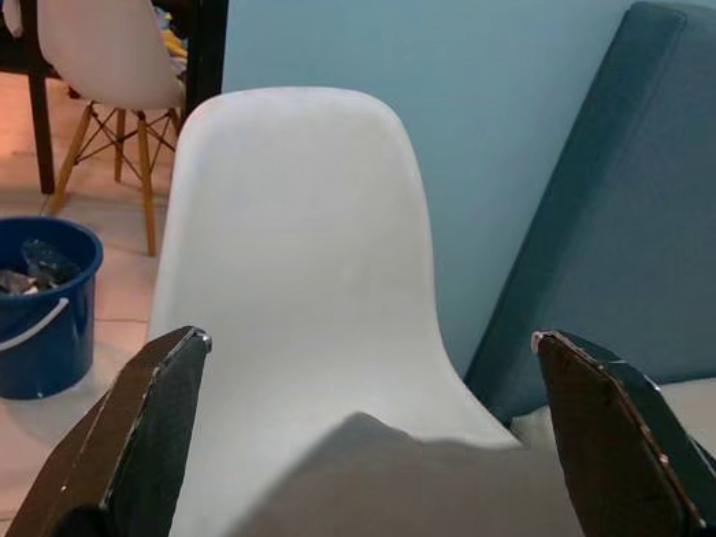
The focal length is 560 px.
**So how far is the spot at x=638, y=88 from the spot at x=17, y=302? Report lengths in inches. Reply in plain English.**
About 36.7 in.

**More than 40 in between the camera and the spot at x=638, y=88? (yes/no)**
No.

**What's the length of the vector from the spot at x=295, y=11 to the spot at x=586, y=67? Report lengths in inches. Reply in plain English.**
12.8 in or so.

**Checking: how far is the spot at x=17, y=302 from my camera right now? Report lengths in inches. Reply in plain English.**
It's roughly 35.4 in from the lens.

**In three-dimensional space, how far apart are the spot at x=140, y=422 and the spot at x=644, y=130? Report lengths in inches. Reply in plain English.**
I'd say 25.2 in.

**In this photo, does the spot at x=140, y=422 lie less than 5 in from the point the shot was taken from? (yes/no)**
Yes.

**Is the spot at x=295, y=11 nearer to the camera than the spot at x=586, y=67, or the other way round? Reply in plain English.**
Going with the spot at x=295, y=11.

